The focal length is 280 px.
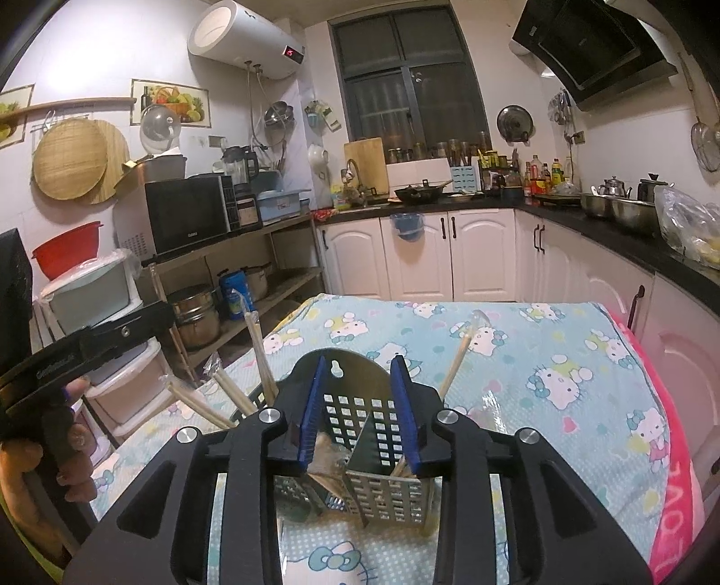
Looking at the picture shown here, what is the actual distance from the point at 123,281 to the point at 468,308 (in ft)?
3.252

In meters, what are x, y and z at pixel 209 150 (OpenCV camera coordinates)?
(-0.865, -0.846, 1.280)

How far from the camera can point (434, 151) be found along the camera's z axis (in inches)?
73.67

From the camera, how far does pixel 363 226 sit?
1648 mm

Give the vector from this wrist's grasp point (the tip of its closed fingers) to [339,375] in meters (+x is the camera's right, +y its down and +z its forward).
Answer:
(-0.016, 0.030, 0.099)

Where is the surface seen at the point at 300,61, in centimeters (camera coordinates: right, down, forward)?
(-41.3, -171.3, 144.2)

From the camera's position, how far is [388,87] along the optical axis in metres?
1.844

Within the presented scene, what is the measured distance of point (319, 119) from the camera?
1868 millimetres

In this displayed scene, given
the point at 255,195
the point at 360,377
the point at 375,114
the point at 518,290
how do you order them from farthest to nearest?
the point at 375,114 → the point at 518,290 → the point at 255,195 → the point at 360,377

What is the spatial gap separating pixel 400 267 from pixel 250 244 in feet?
3.160

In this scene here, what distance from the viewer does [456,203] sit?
1438 millimetres

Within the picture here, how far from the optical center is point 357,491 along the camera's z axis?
6.66 inches

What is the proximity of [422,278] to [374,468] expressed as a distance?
5.000 feet

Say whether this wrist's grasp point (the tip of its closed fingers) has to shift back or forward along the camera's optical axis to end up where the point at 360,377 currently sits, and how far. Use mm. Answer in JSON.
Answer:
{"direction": "forward", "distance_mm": 86}

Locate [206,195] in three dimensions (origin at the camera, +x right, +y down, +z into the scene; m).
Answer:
(-0.597, -0.399, 0.928)

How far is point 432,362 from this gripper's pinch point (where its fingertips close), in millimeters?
332

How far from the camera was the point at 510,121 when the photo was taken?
4.898 feet

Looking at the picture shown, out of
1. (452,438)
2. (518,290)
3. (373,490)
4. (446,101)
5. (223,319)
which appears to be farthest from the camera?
(446,101)

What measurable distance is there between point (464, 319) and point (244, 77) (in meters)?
2.083

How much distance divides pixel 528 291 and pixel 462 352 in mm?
1338

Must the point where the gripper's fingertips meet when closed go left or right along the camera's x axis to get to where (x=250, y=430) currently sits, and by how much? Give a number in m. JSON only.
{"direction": "left", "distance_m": 0.030}

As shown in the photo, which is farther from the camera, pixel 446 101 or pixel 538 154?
pixel 446 101

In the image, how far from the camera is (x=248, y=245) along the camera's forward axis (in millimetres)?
1650

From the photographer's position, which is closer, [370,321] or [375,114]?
[370,321]

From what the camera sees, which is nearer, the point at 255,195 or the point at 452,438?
the point at 452,438

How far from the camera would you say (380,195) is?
2.038 metres

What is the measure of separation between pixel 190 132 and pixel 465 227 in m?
1.660
